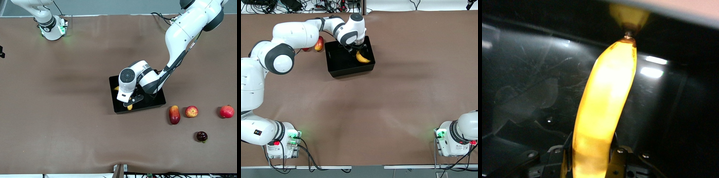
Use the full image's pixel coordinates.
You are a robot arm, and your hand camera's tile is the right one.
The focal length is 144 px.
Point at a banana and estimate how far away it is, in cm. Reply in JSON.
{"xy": [608, 96], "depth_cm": 10.8}
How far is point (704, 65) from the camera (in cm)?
14.7
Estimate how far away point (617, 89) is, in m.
0.107
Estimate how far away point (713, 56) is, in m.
0.124
